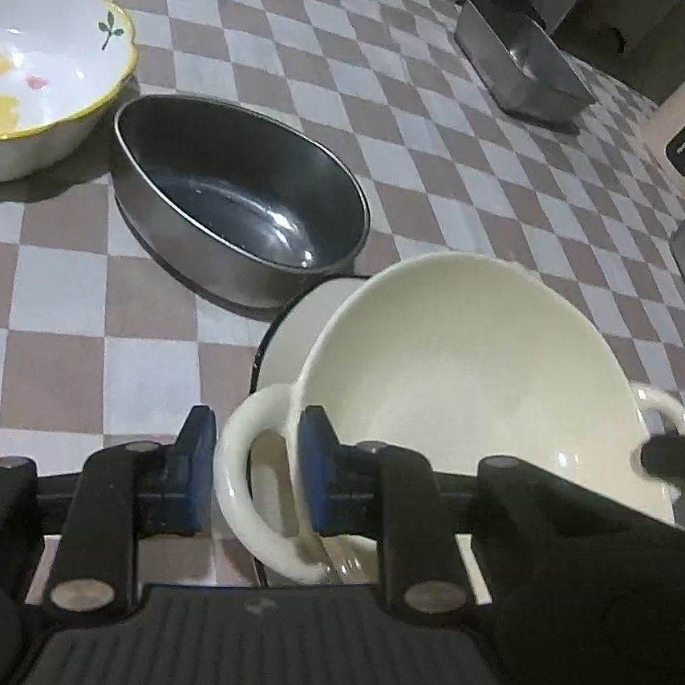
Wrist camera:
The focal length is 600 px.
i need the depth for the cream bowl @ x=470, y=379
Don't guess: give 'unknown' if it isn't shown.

228 mm

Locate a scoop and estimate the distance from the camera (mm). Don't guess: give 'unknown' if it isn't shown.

unknown

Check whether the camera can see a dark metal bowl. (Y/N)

Y

